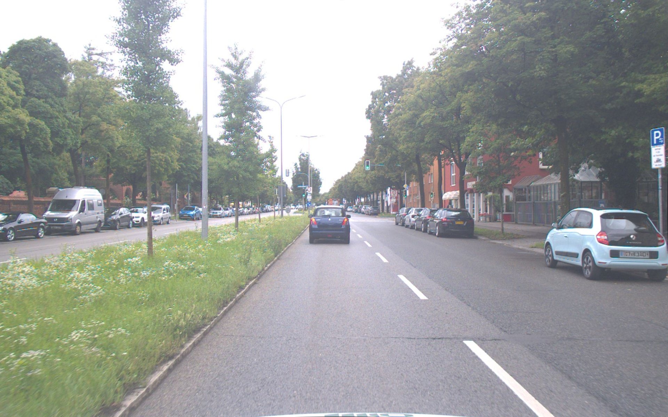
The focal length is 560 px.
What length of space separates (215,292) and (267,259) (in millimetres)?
5828

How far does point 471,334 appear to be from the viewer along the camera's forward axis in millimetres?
6892

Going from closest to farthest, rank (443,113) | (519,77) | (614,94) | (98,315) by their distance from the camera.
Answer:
(98,315)
(519,77)
(614,94)
(443,113)

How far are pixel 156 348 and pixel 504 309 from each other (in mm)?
5360

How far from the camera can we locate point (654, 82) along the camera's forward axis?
54.6 feet

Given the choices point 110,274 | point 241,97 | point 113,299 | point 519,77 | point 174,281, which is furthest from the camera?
point 241,97

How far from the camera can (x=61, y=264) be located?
405 inches

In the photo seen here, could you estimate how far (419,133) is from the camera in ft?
120

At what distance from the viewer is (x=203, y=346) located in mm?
6112

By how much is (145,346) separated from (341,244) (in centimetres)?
1754

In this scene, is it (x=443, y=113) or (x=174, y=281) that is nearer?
(x=174, y=281)

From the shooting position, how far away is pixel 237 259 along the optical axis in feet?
37.4

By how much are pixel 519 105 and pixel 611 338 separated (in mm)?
14748

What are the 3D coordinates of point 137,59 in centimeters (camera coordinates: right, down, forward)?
(-437, -301, 1218)

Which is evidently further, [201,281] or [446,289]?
[446,289]

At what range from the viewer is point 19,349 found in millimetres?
4626

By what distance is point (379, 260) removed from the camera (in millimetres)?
16007

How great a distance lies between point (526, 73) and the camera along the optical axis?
18.4 meters

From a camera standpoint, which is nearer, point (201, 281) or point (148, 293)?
point (148, 293)

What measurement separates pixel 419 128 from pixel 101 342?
113 feet

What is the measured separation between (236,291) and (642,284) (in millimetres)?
8441

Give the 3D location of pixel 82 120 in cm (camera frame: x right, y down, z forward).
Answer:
(-1979, -625, 4331)

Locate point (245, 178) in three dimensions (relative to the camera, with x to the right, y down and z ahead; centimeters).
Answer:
(-392, -107, 2340)
